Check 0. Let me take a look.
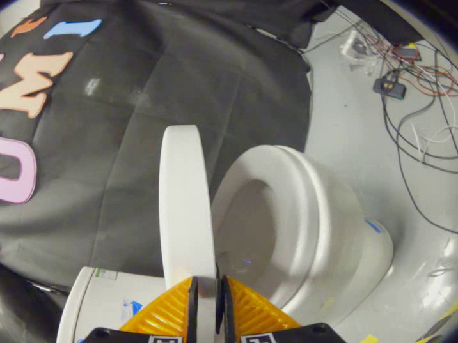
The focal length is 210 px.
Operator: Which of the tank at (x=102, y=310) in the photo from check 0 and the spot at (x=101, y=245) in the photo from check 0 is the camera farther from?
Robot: spot at (x=101, y=245) in the photo from check 0
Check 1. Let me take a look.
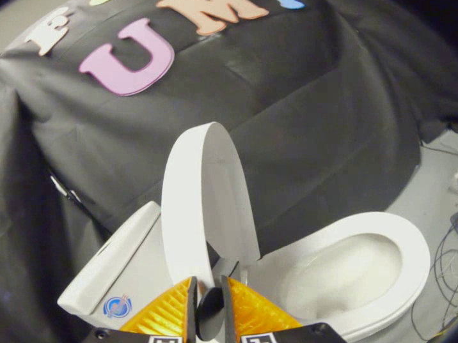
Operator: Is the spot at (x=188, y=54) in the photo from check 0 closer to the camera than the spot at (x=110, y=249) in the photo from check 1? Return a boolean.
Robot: False
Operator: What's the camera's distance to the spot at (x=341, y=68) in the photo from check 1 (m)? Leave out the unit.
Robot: 0.660
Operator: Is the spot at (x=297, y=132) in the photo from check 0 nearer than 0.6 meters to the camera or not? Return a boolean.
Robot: False
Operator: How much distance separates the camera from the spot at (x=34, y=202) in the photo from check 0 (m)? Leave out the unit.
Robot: 0.493
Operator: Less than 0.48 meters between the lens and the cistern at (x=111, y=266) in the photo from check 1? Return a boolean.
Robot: True
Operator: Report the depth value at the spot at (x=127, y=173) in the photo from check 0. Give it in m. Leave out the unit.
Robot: 0.625
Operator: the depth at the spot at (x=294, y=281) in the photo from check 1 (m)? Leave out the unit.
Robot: 0.330
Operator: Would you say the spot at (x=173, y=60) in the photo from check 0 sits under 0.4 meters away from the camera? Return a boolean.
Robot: False
